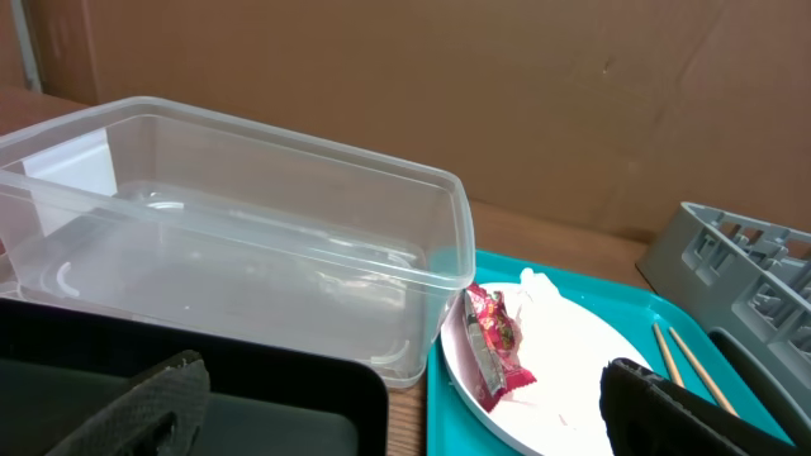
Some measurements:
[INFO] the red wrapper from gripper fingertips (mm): 234
